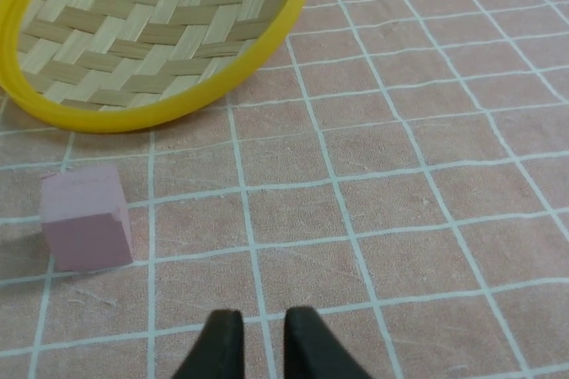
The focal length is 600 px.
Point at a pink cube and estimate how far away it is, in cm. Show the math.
Position in the image: (85, 221)
Opposite edges: (77, 170), (93, 270)
Apparent size = √((93 − 77)² + (270 − 170)²) = 101 px
Real size ≈ 4.7 cm
Distance from the camera = focal length × real size ÷ apparent size = 600 × 4.7 ÷ 101 = 27.9 cm
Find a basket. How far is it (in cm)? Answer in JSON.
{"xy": [132, 29], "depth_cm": 42.3}
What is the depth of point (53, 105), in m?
0.377
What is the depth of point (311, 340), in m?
0.099
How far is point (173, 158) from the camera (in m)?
0.340
